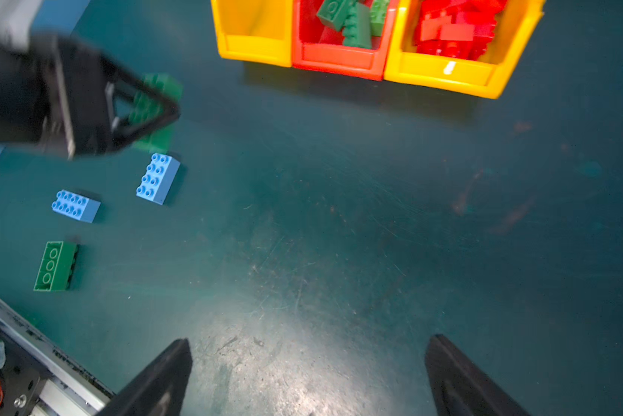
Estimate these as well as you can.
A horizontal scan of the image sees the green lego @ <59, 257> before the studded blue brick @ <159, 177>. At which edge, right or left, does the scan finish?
right
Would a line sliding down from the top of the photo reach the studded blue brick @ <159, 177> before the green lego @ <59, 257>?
yes
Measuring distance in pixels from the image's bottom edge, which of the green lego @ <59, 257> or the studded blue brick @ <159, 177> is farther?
the studded blue brick
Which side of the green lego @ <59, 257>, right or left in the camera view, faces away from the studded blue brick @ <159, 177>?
left
